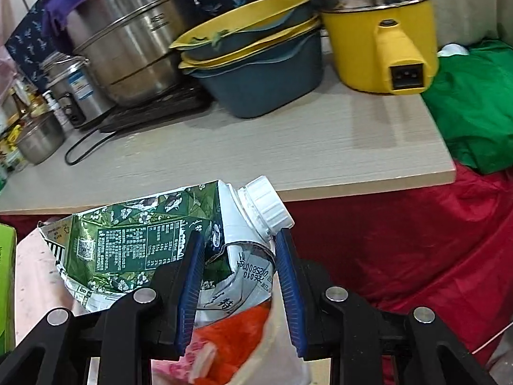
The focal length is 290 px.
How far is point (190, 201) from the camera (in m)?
0.144
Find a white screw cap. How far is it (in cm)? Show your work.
Position in the image: (268, 215)
Endpoints: (249, 217), (280, 199)
Apparent size = sqrt((280 - 249)**2 + (217 - 199)**2) = 36 px
Real size ~ 1.5 cm
Depth = focal length * real size / apparent size = 290 * 1.5 / 36 = 12.1 cm
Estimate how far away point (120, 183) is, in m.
0.445
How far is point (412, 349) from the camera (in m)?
0.053
